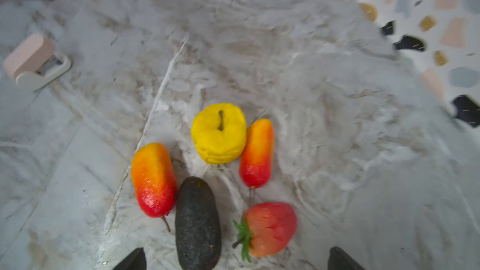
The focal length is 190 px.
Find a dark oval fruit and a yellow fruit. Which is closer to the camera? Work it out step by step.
Dark oval fruit: pixel (198, 230), depth ≈ 18.6 cm
Yellow fruit: pixel (218, 126), depth ≈ 20.8 cm
Depths: 18.6 < 20.8
Closer to the camera: dark oval fruit
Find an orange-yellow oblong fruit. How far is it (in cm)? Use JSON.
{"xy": [151, 168], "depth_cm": 20.3}
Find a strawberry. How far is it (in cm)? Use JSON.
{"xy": [266, 227], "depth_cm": 19.3}
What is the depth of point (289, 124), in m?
0.283
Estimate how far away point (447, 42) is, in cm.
31.8
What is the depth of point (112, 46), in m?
0.289
